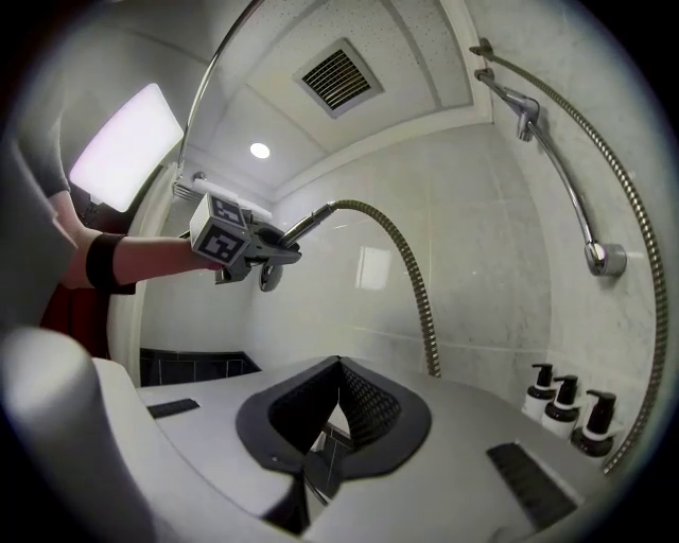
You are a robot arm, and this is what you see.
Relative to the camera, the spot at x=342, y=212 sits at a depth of 27.5 inches.
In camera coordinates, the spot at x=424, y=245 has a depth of 17.8 inches.
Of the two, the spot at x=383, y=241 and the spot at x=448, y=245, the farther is the spot at x=383, y=241.
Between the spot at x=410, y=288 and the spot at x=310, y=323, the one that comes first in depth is the spot at x=410, y=288.
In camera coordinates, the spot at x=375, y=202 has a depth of 23.7 inches.
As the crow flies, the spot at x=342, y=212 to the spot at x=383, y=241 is 10.6 inches.
